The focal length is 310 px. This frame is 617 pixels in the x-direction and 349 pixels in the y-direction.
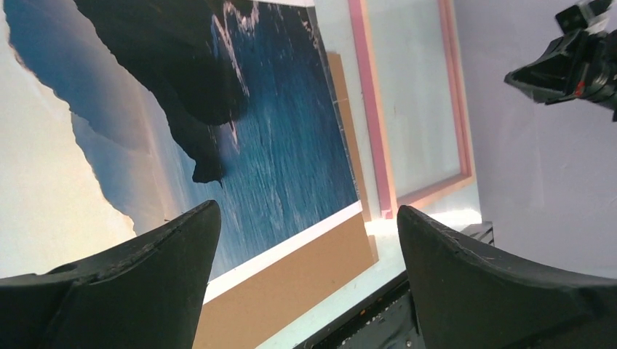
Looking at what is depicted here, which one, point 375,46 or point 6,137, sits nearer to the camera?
point 6,137

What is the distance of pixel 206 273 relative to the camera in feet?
0.435

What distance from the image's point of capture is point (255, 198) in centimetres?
33.0

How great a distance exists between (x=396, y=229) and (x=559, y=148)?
18.04 inches

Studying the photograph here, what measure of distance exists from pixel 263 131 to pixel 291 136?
0.040 m

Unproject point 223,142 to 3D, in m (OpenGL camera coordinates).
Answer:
(-0.085, 0.032, -0.309)

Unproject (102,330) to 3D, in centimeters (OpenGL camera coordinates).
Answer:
(-4.5, -3.4, -6.7)

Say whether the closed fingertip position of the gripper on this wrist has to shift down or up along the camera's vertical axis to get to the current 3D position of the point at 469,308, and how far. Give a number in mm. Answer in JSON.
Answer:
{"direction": "down", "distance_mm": 17}

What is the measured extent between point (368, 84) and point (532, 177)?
0.519m

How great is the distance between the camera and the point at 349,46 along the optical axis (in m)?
0.455

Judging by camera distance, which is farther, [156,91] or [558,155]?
[558,155]

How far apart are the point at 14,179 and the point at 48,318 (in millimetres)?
214

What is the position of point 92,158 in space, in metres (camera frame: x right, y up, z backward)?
(-0.165, 0.013, -0.235)

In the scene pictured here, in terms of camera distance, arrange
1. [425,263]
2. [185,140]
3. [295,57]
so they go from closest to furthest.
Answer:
[425,263] < [185,140] < [295,57]

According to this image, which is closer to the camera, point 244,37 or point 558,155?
point 244,37

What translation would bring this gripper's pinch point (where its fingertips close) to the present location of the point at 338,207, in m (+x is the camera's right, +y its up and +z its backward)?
(0.039, -0.025, -0.265)

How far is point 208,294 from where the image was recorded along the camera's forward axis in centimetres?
28.9

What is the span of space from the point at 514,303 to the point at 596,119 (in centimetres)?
78.5

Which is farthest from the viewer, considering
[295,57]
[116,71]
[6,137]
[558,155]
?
[558,155]

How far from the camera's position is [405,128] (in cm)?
54.6

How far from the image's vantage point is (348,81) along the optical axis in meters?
0.448

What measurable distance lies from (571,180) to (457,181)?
0.862 ft

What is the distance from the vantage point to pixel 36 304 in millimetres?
51

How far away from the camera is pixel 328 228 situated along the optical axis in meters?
0.400

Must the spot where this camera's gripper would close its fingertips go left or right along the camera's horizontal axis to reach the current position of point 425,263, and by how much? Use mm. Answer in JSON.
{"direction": "right", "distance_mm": 43}

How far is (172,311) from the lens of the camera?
100 millimetres

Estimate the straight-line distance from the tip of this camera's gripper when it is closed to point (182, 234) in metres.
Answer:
0.060
